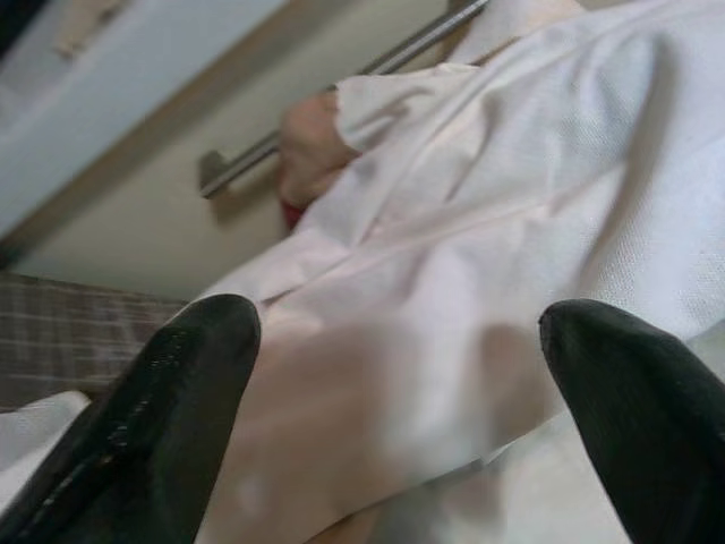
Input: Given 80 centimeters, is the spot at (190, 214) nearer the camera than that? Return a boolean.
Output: True
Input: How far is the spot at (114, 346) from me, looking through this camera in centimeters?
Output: 32.7
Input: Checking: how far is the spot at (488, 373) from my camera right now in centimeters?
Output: 14.6
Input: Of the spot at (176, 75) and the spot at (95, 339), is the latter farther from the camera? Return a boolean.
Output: True
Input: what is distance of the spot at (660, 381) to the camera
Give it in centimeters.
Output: 6.6
